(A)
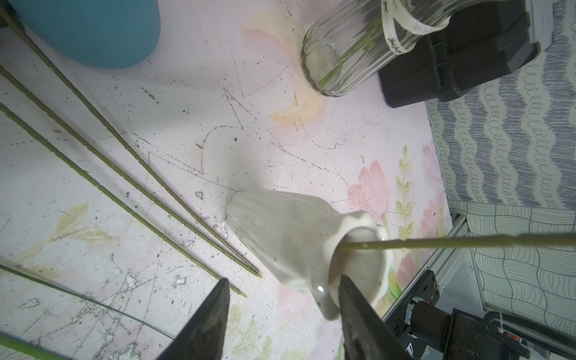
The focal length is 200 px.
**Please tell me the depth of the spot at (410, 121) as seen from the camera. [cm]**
43.8 centimetres.

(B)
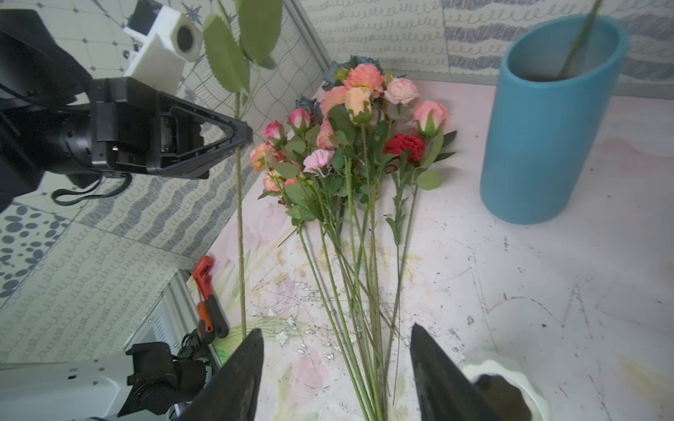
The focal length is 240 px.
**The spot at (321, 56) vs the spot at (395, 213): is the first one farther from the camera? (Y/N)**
Y.

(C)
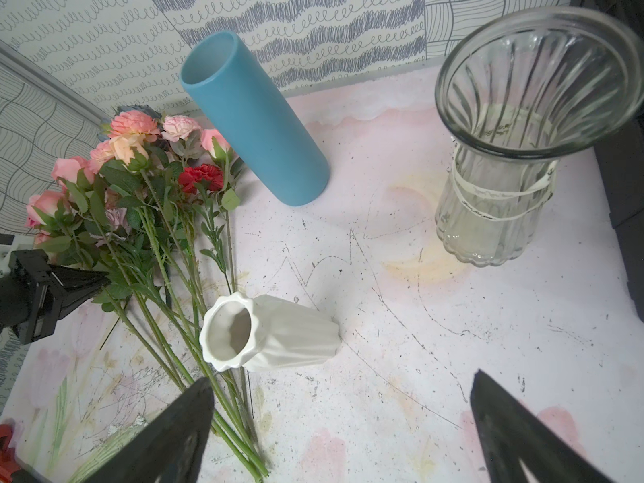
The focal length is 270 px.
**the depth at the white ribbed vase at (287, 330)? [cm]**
23.0 centimetres.

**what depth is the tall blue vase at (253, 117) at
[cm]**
29.1 centimetres.

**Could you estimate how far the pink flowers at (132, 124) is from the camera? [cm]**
47.0 centimetres.

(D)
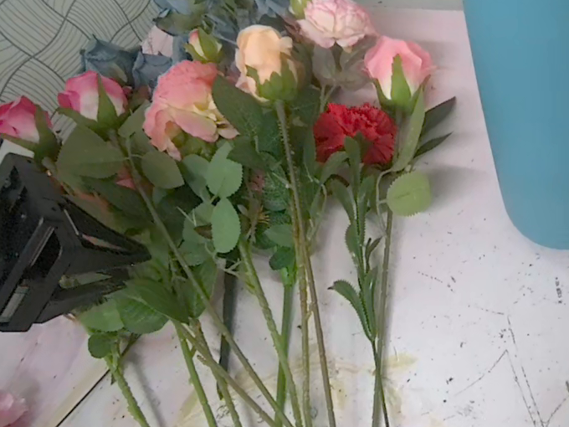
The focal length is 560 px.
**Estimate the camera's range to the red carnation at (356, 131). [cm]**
45.8 centimetres.

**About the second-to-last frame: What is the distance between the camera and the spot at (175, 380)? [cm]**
41.6 centimetres.

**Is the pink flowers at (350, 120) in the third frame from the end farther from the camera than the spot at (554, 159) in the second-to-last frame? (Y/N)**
Y.

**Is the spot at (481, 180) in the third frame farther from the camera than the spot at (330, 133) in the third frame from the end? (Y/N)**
N.

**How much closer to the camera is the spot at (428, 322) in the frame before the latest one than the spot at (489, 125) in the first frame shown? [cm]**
13.1 centimetres.

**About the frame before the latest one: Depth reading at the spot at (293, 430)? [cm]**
33.7 centimetres.

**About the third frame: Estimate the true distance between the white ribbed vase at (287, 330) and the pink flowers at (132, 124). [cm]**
45.2 centimetres.

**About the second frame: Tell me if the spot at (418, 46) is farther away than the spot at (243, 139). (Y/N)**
Y.

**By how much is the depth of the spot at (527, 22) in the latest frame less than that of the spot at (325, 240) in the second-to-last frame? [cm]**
16.0 centimetres.

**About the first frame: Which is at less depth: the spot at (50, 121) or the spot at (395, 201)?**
The spot at (50, 121).

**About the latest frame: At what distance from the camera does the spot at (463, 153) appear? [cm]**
46.1 centimetres.

